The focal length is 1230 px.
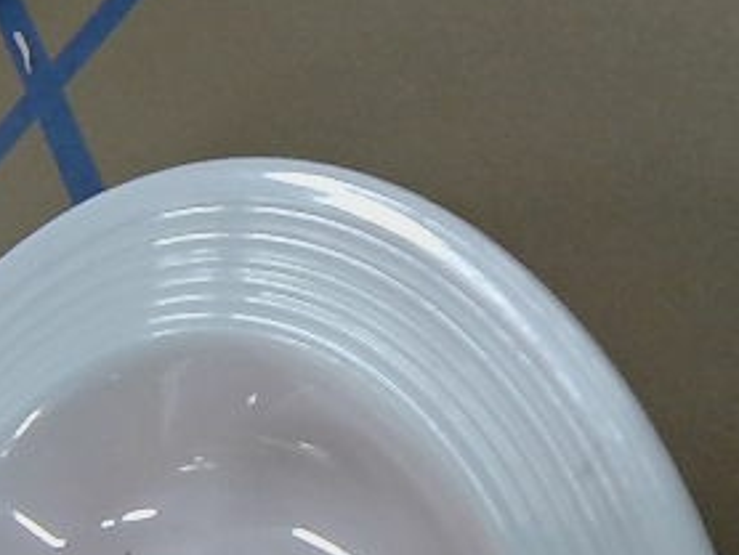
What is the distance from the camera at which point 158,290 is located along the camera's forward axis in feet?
0.71

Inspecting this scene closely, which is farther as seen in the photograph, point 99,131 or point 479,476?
point 99,131

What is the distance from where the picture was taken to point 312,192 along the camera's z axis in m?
0.20

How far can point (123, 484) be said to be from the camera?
228mm

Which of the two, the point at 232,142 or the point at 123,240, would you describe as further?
the point at 232,142

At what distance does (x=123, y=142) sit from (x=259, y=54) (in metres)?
0.04

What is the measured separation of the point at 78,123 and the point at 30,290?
0.268ft

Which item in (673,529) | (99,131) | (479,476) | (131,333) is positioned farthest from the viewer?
(99,131)

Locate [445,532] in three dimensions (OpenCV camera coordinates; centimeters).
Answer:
(1.1, 3.6, 17.1)

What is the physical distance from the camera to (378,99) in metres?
0.25

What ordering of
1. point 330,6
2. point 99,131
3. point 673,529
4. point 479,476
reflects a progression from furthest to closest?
point 99,131 → point 330,6 → point 479,476 → point 673,529

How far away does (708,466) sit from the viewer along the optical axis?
0.18m

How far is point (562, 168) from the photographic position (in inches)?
8.40

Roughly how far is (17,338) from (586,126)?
11.1 cm

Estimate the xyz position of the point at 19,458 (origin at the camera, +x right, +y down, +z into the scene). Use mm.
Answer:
(-64, 34, 232)

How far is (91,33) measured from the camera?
12.29 inches

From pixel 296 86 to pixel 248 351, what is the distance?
0.254 feet

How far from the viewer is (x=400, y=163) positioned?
9.35 inches

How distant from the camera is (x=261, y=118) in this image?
0.27 metres

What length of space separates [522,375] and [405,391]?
21 millimetres

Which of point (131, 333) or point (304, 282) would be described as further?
point (131, 333)

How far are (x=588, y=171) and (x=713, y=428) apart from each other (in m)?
0.05

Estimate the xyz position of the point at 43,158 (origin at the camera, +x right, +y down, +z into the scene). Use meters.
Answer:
(-0.079, -0.029, 0.311)
